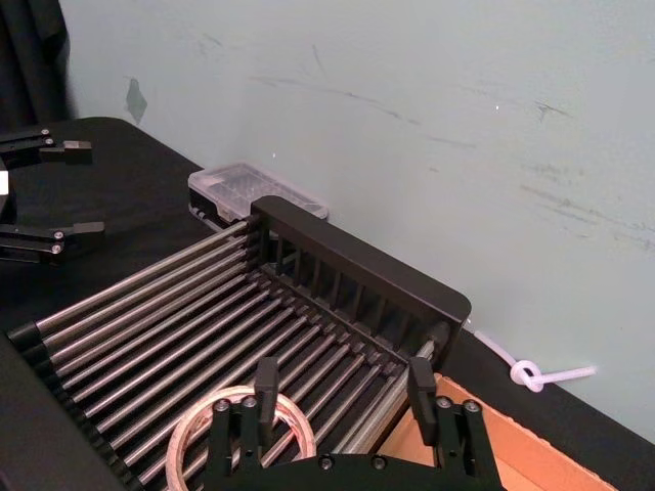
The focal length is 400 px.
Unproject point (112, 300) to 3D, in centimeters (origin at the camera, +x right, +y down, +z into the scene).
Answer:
(-15.9, 3.5, 29.1)

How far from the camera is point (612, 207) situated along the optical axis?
281mm

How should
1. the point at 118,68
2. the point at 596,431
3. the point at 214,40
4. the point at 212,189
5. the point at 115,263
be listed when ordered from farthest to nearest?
the point at 118,68
the point at 214,40
the point at 212,189
the point at 115,263
the point at 596,431

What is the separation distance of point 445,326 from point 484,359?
11.6 cm

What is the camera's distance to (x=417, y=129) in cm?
36.1

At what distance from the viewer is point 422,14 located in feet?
1.051

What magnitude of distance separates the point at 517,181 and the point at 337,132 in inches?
7.49

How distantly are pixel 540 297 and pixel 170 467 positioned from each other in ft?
1.007

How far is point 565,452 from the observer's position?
0.308 metres

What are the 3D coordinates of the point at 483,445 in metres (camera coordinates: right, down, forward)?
(0.055, 0.069, 0.142)

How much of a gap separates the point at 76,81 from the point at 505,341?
37.76 inches

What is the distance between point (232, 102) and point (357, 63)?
8.39 inches

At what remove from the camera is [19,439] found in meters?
0.185

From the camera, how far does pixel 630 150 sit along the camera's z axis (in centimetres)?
26.2

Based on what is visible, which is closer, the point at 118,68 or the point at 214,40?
the point at 214,40

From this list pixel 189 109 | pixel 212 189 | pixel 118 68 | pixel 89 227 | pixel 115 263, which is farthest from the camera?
pixel 118 68

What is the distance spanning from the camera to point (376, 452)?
25.3 cm

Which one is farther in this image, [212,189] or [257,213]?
[212,189]

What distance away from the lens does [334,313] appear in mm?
372

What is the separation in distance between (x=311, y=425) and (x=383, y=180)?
0.783 feet

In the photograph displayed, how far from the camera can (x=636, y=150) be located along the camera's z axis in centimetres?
26.0

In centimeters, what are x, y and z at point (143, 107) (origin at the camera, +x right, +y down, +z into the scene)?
(-32.3, -24.9, 69.3)

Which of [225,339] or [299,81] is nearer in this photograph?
[225,339]
